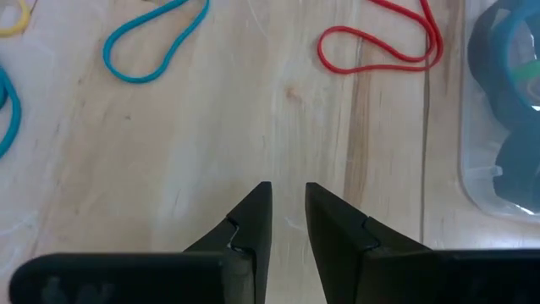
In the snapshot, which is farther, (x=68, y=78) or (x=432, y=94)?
(x=432, y=94)

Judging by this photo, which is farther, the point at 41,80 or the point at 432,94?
the point at 432,94

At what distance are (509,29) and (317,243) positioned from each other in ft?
0.518

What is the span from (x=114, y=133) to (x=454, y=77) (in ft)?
0.622

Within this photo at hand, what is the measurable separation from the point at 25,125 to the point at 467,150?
8.77 inches

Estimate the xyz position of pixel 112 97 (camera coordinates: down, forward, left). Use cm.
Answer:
(-2.6, 13.0, 7.5)

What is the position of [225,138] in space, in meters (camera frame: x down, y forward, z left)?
(-0.007, 0.135, 0.022)

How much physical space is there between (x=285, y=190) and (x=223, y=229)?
0.231ft

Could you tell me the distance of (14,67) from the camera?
0.125 m

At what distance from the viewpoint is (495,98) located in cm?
15.5

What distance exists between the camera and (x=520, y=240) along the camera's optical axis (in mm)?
150

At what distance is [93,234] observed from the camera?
117 mm

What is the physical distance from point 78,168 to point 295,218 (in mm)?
102

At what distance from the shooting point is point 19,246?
4.42 inches

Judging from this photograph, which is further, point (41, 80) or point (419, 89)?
point (419, 89)

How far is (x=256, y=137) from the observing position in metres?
0.137

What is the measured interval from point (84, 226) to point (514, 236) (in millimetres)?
216

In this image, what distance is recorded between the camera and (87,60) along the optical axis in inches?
5.16

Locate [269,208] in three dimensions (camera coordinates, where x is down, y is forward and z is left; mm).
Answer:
(17, 85, 0)

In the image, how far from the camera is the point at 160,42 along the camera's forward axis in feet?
0.455

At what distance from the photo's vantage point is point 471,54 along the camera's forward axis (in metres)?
0.164
